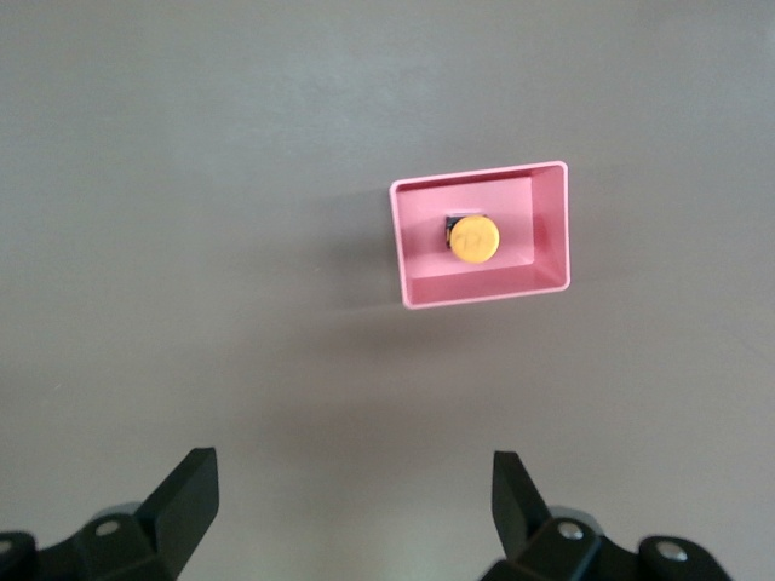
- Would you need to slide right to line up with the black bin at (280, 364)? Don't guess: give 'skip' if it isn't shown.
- skip
- would 10 cm of forward travel leave the gripper short of the pink bin at (484, 294)
Don't guess: give 'skip' if it isn't shown.
- yes
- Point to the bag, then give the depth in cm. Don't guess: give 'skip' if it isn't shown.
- skip
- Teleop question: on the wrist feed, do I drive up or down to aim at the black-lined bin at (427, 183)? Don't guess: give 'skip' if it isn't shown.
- skip
